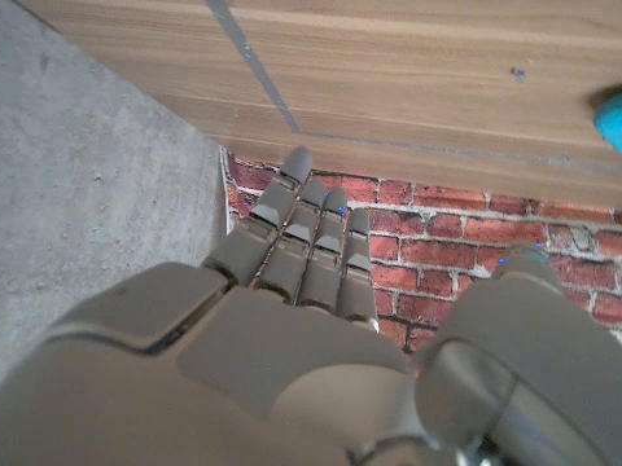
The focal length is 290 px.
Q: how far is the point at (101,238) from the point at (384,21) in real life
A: about 44.0 cm
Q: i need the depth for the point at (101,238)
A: about 43.8 cm
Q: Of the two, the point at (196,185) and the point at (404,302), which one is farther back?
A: the point at (404,302)
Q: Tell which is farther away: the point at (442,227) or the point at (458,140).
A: the point at (442,227)
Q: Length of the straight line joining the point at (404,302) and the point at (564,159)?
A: about 44.8 cm
